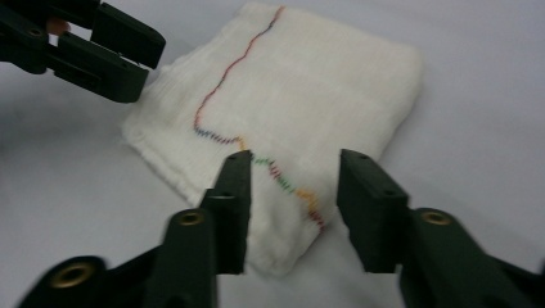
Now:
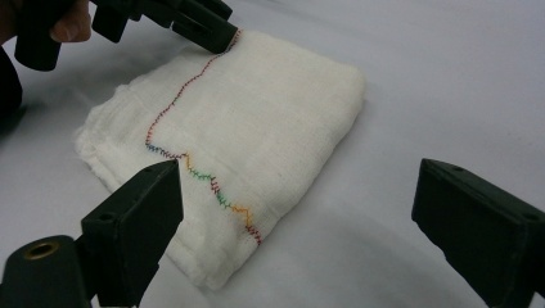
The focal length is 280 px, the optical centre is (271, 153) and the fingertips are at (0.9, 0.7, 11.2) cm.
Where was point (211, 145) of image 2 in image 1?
[266, 129]
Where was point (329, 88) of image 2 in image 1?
[387, 70]
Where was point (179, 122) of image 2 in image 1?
[228, 106]
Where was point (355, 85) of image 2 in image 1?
[414, 67]
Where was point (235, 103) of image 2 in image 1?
[286, 86]
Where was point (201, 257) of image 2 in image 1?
[267, 243]
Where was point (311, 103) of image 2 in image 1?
[369, 85]
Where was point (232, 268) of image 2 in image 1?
[297, 254]
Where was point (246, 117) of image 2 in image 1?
[300, 100]
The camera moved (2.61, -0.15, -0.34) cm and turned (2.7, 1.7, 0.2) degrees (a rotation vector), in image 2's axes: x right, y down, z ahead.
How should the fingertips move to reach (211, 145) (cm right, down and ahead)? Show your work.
Match in image 1: (266, 129)
Lens distortion: small
Corrected for the turn = (266, 129) rotated by (-2.7, -1.7, -0.2) degrees = (258, 142)
Parallax in x = 258 - 211 = 47 px
Pixels from centre = 258 - 271 = -13 px
Depth = (focal length * move right - pixels from centre * move ahead) / parallax = (280 * 2.61 - (-13) * (-0.34)) / 47 = (730.8 - 4.42) / 47 = 726.38 / 47 = 15.5 cm
Right of the camera = (x - centre x) * depth / focal length = (211 - 271) * 15.5 / 280 = -3.3 cm
Down from the camera = (y - centre y) * depth / focal length = (145 - 153) * 15.5 / 280 = -0.4 cm
From the fingertips = (right, down, depth) - fingertips = (-3.3, -0.4, 15.5) - (0.9, 0.7, 11.2) = (-4.2, -1.1, 4.3) cm
If I closed now, would that point be between the fingertips? no
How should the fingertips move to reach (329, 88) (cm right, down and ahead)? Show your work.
Match in image 1: (387, 70)
Lens distortion: small
Corrected for the turn = (387, 70) rotated by (-2.7, -1.7, -0.2) degrees = (376, 85)
Parallax in x = 376 - 329 = 47 px
Pixels from centre = 376 - 271 = 105 px
Depth = (focal length * move right - pixels from centre * move ahead) / parallax = (280 * 2.61 - 105 * (-0.34)) / 47 = (730.8 - (-35.7)) / 47 = 766.5 / 47 = 16.3 cm
Right of the camera = (x - centre x) * depth / focal length = (329 - 271) * 16.3 / 280 = 3.4 cm
Down from the camera = (y - centre y) * depth / focal length = (88 - 153) * 16.3 / 280 = -3.8 cm
From the fingertips = (right, down, depth) - fingertips = (3.4, -3.8, 16.3) - (0.9, 0.7, 11.2) = (2.5, -4.5, 5.1) cm
If I closed now, would that point be between the fingertips? no
